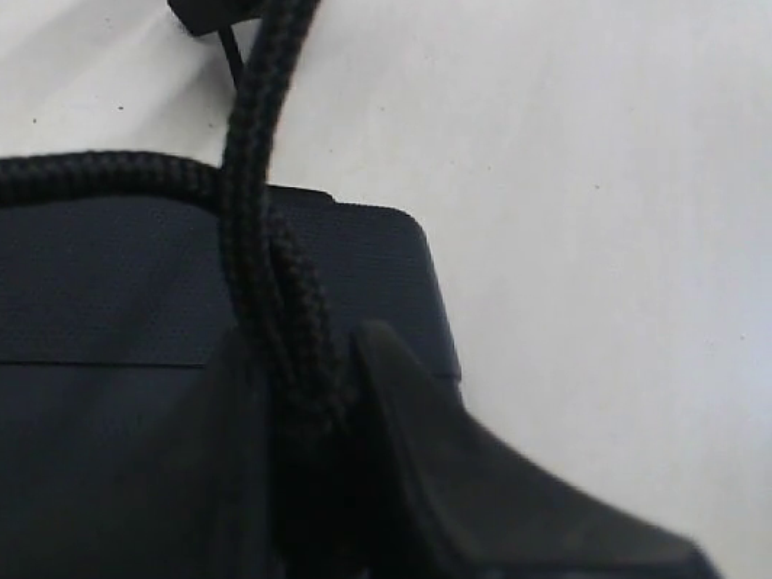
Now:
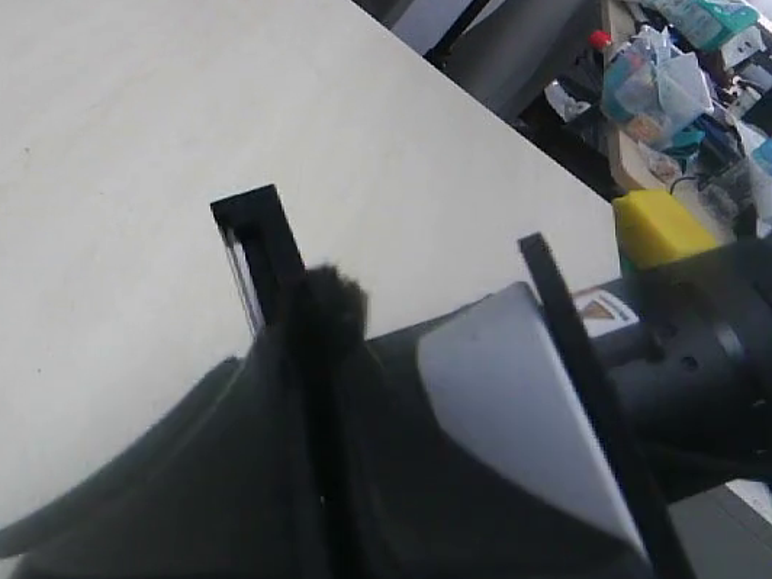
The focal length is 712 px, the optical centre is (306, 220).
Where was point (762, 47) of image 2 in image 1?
out of view
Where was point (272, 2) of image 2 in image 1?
out of view
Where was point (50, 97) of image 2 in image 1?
out of view
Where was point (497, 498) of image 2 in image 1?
on the gripper
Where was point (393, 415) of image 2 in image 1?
on the gripper
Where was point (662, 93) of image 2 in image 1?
out of view
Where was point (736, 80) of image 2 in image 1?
out of view
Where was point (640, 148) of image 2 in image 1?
out of view
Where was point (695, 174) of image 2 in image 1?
out of view
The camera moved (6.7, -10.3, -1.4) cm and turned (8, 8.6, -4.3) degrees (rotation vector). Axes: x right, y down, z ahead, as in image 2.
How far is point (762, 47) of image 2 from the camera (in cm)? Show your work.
In image 1: out of view, so can't triangulate
Estimated depth ≈ 165.6 cm
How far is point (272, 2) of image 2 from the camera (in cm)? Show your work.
In image 1: out of view, so can't triangulate
Estimated depth ≈ 76.5 cm
